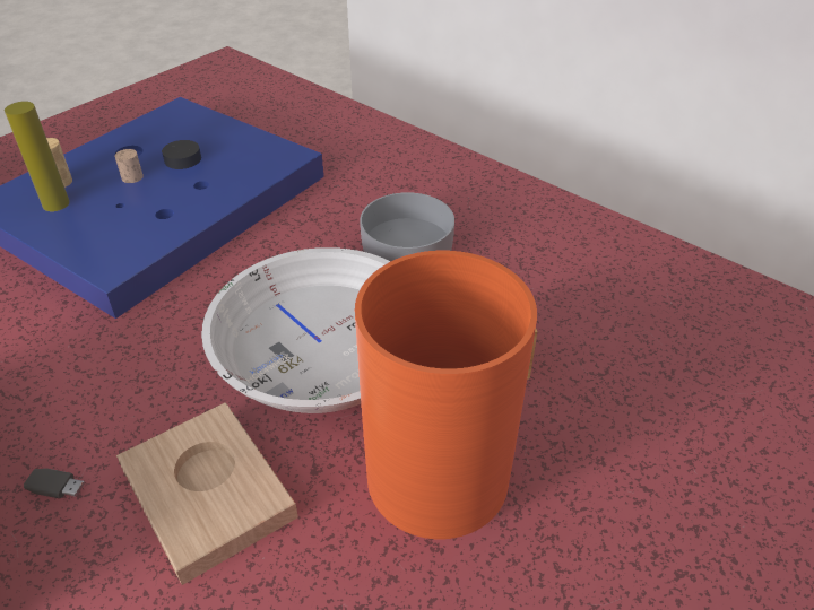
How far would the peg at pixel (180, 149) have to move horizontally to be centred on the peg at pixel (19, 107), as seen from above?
9.1 cm
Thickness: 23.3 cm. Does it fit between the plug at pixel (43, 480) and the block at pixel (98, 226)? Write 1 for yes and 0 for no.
0
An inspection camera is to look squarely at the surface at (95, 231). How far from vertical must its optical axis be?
0°
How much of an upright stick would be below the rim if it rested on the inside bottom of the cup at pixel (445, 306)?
10.7 cm
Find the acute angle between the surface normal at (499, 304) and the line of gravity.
90°
